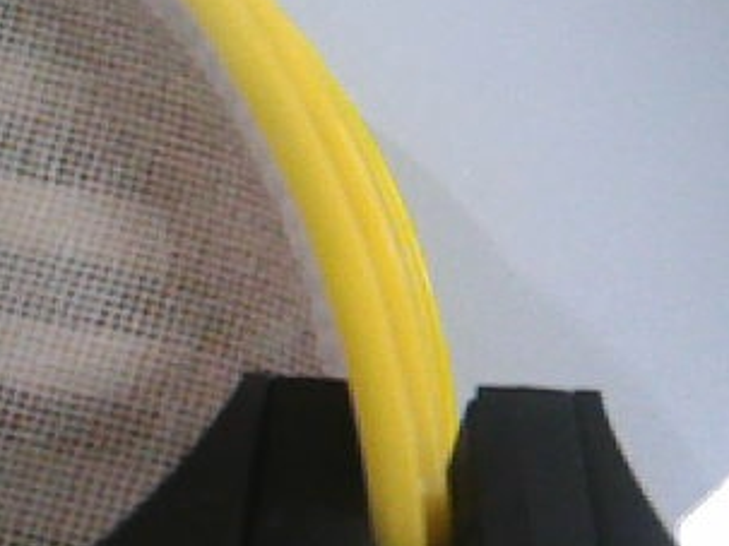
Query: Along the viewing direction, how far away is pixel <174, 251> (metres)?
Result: 0.153 metres.
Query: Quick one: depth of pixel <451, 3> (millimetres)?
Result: Estimated at 249 millimetres.
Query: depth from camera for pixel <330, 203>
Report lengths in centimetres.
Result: Close to 10.1 centimetres.
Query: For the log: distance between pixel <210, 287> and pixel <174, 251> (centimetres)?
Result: Roughly 0.7 centimetres.
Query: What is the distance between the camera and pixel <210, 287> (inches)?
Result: Somewhere near 5.9 inches.
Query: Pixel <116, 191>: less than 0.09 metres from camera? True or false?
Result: False.
